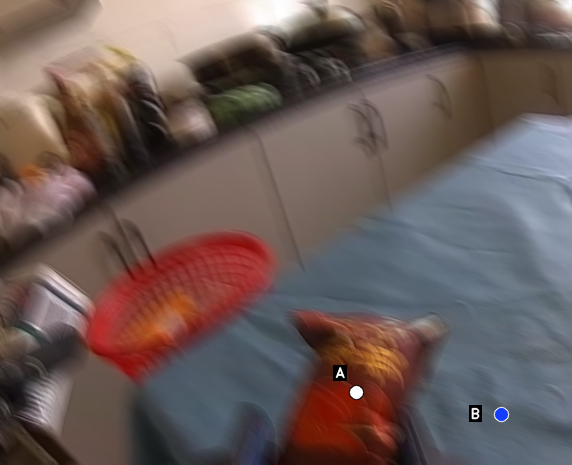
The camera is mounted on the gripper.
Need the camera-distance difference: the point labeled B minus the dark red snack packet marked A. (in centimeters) 7.8 cm.
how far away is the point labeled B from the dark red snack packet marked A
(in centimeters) 13.0 cm.
